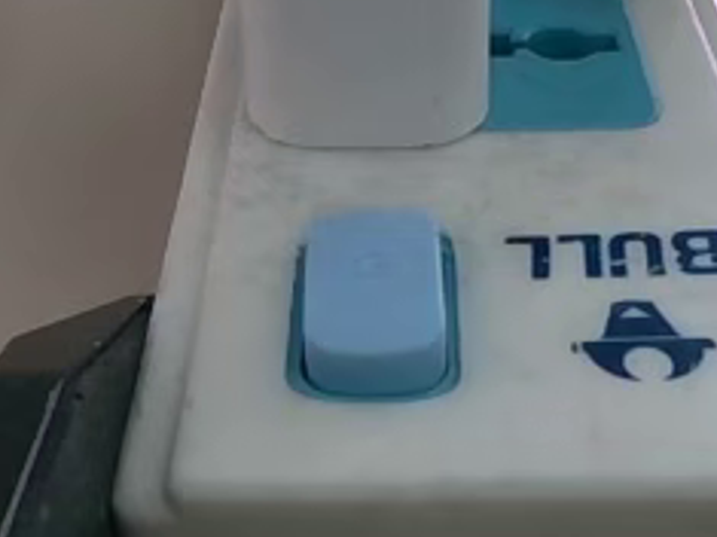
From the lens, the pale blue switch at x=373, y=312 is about 0.09 m away.
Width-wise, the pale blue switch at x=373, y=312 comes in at 0.01 m.
